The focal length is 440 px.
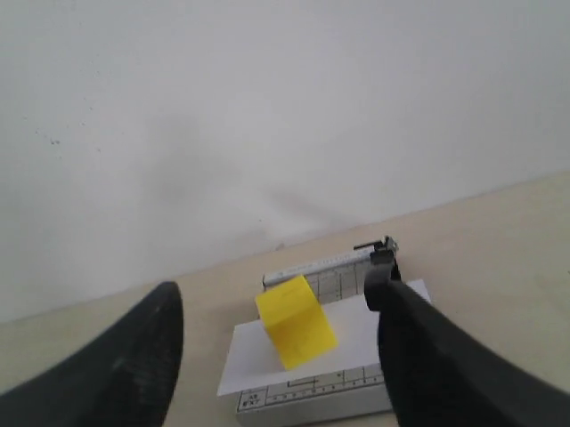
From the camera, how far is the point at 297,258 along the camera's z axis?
729 mm

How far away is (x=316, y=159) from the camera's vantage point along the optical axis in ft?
2.253

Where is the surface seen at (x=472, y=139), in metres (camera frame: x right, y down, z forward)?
(0.275, -0.081, 0.644)

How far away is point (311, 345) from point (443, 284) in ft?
0.631

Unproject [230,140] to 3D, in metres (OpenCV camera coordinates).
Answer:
(-0.084, -0.085, 0.687)

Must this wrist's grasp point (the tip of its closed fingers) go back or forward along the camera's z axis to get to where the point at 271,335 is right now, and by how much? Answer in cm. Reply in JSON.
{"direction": "forward", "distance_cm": 32.4}

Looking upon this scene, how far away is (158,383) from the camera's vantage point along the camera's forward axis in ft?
0.322

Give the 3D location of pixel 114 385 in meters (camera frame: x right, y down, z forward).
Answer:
(-0.028, 0.032, 0.074)

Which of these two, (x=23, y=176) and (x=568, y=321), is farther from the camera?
(x=23, y=176)

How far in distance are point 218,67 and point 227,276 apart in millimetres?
354

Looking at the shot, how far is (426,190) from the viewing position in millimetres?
691

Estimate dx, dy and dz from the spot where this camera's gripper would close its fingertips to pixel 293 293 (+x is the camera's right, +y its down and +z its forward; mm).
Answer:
(11, 75, 355)

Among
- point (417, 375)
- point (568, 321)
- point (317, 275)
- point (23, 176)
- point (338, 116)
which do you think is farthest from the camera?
point (23, 176)

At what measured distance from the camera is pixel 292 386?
0.443 m

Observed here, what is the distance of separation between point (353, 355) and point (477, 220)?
0.994ft

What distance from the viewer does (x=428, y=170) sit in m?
0.674

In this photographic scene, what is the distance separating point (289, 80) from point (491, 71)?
0.897 ft

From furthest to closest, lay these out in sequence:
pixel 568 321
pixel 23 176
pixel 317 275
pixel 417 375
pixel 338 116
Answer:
pixel 23 176, pixel 338 116, pixel 317 275, pixel 568 321, pixel 417 375

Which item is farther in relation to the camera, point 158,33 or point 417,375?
point 158,33

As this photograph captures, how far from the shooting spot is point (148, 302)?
10.2cm

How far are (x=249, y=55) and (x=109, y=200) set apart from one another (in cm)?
36.0

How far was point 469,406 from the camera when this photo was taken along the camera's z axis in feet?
0.227

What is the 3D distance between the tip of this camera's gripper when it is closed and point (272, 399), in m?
0.363

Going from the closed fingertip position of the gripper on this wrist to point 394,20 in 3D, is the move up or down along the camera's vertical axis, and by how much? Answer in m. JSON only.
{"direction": "up", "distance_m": 0.262}

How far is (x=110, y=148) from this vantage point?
0.719 m

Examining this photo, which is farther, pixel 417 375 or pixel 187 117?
pixel 187 117

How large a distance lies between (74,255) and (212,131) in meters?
0.387
